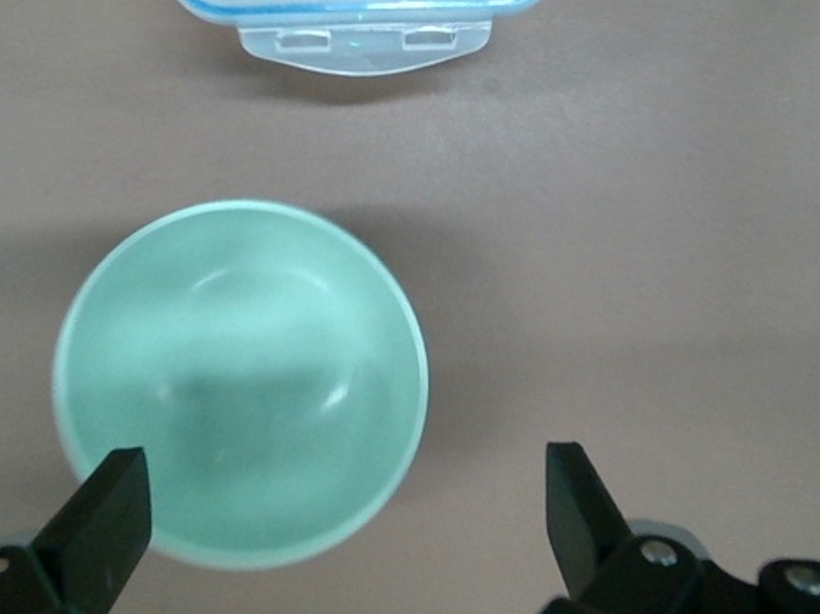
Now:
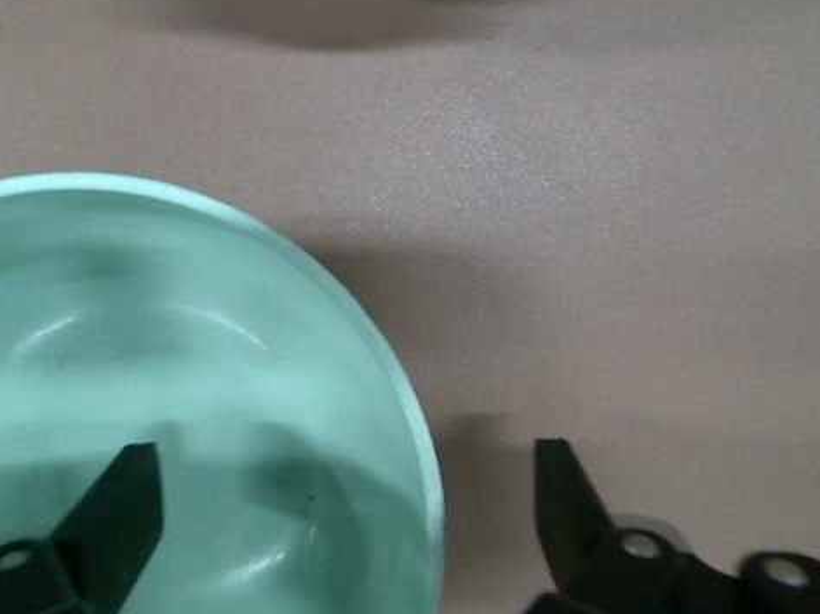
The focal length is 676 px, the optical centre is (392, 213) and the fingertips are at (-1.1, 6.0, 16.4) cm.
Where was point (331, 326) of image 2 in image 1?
[362, 271]
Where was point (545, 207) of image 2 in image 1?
[486, 193]
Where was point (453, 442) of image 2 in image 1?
[439, 341]
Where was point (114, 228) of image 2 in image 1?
[243, 227]
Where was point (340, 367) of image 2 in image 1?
[369, 296]
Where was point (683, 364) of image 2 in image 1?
[578, 288]
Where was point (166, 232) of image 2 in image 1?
[273, 228]
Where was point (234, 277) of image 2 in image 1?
[309, 250]
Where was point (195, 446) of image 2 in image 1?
[287, 348]
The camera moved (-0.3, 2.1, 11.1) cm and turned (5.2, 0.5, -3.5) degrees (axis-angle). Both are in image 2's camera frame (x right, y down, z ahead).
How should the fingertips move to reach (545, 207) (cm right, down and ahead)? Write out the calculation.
Match in image 1: (486, 193)
Lens distortion: small
Corrected for the turn = (486, 193) rotated by (-5.2, -0.5, 3.5) degrees = (479, 260)
Shift in x = 479 − 545 = -66 px
Pixels from centre = 479 − 392 = 87 px
Depth = (focal length × move right − pixels from centre × move ahead) ÷ shift = (676 × (-0.3) − 87 × 11.1) ÷ (-66) = (-202.8 − 965.7) ÷ (-66) = -1168.5 ÷ (-66) = 17.7 cm
Right of the camera = (x − centre x) × depth ÷ focal length = (545 − 392) × 17.7 ÷ 676 = 4.0 cm
Down from the camera = (y − centre y) × depth ÷ focal length = (207 − 213) × 17.7 ÷ 676 = -0.2 cm
Offset = (right, down, depth) − fingertips = (4.0, -0.2, 17.7) − (-1.1, 6.0, 16.4) = (5.1, -6.2, 1.3) cm
Between the fingers? no
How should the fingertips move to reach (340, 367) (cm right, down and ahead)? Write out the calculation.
Match in image 1: (369, 296)
Lens distortion: small, but the shift is too small to rely on once the turn is undone
Estimated depth ≈ 16.1 cm
Right of the camera = (x − centre x) × depth ÷ focal length = (340 − 392) × 16.1 ÷ 676 = -1.2 cm
Down from the camera = (y − centre y) × depth ÷ focal length = (367 − 213) × 16.1 ÷ 676 = 3.7 cm
Offset = (right, down, depth) − fingertips = (-1.2, 3.7, 16.1) − (-1.1, 6.0, 16.4) = (-0.1, -2.3, -0.3) cm
Between the fingers? no
